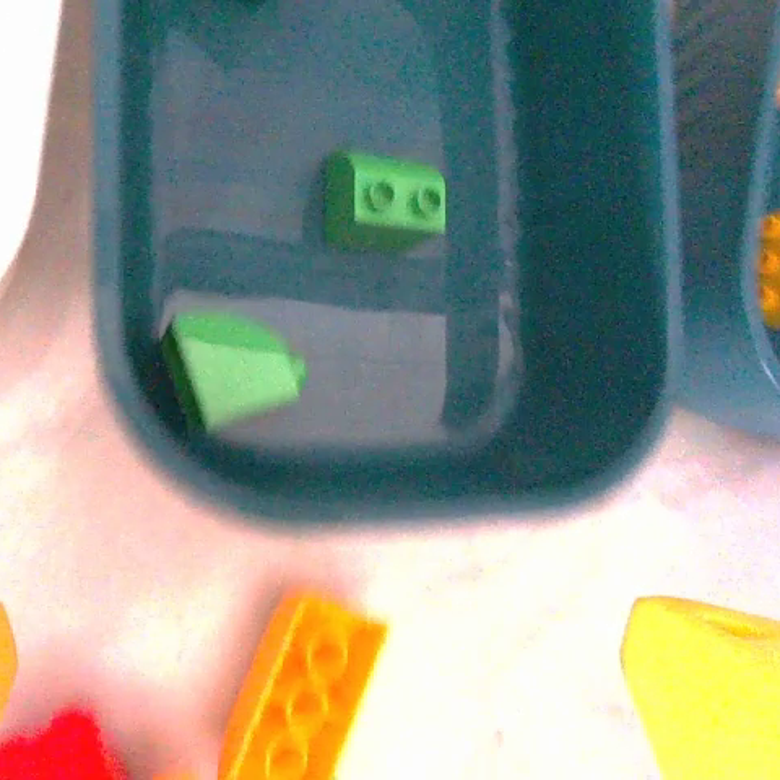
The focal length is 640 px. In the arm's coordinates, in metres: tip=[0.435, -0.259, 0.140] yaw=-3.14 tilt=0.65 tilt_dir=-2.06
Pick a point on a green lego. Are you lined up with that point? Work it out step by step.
Green lego: pixel (384, 202)
Spot straight below the gripper: (189, 541)
Gap right in the picture ≈ 0.053 m
Gap up in the picture ≈ 0.106 m
Picture right, in the arm's axes = (cos(yaw), sin(yaw)) = (cos(-3.14), sin(-3.14)) = (-1.000, -0.002)
Picture up, in the arm's axes = (-sin(yaw), cos(yaw)) = (0.002, -1.000)
Move = gap right · picture right + gap up · picture up = 0.053 · (-1.000, -0.002) + 0.106 · (0.002, -1.000) = (-0.053, -0.106) m
Goal = tip + move = (0.435, -0.259) + (-0.053, -0.106) = (0.382, -0.365) m
Length of the move = √((-0.053)² + (-0.106)²) = 0.119 m
Lined up (within 0.02 m)? 0.119 ≥ 0.02, so no
